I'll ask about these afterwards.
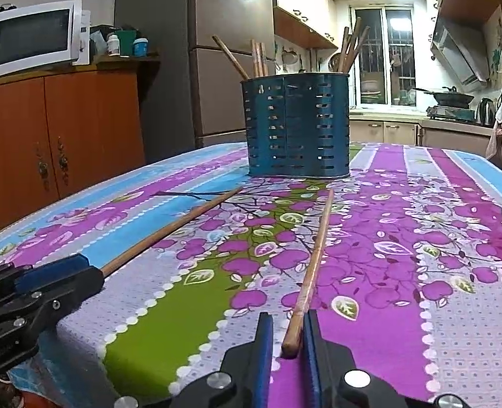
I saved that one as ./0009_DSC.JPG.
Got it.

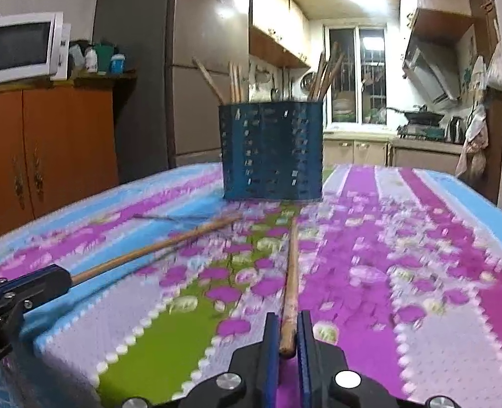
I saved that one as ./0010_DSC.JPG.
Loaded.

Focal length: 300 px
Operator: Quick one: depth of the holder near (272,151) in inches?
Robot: 15.5 in
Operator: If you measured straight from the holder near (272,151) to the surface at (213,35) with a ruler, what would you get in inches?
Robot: 41.8 in
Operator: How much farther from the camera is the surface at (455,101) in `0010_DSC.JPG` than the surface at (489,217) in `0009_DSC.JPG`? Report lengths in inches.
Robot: 64.1 in
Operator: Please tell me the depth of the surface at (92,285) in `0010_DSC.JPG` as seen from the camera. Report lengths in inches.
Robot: 8.4 in
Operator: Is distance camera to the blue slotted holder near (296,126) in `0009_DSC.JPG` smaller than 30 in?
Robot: yep
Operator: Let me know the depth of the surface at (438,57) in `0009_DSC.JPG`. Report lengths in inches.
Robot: 102.7 in
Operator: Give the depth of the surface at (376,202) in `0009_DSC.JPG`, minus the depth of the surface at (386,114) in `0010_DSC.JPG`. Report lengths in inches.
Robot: -121.0 in
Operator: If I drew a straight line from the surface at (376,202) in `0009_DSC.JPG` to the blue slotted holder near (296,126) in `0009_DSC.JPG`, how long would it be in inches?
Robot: 6.0 in
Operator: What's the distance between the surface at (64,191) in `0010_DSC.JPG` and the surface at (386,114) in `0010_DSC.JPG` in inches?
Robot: 138.0 in
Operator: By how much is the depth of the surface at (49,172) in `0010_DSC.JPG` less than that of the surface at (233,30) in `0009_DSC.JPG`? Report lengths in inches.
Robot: 11.0 in
